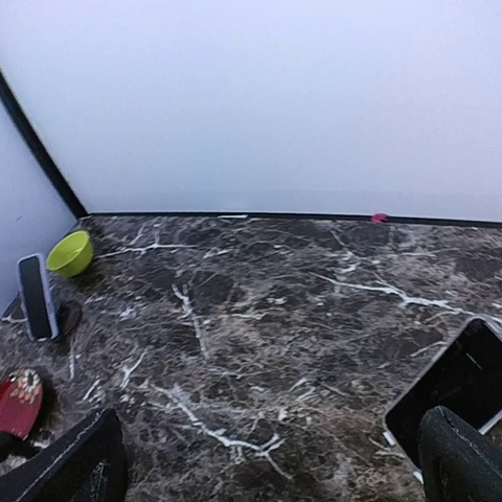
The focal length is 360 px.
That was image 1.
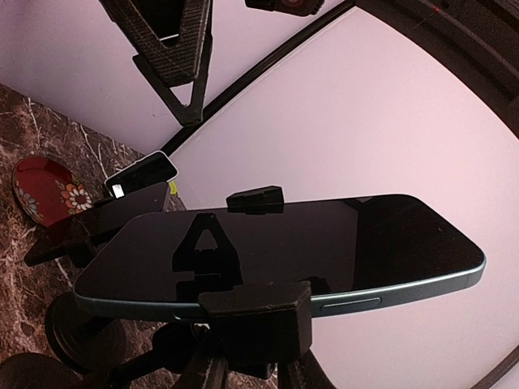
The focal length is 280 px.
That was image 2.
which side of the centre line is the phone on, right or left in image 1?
right
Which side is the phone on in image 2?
right
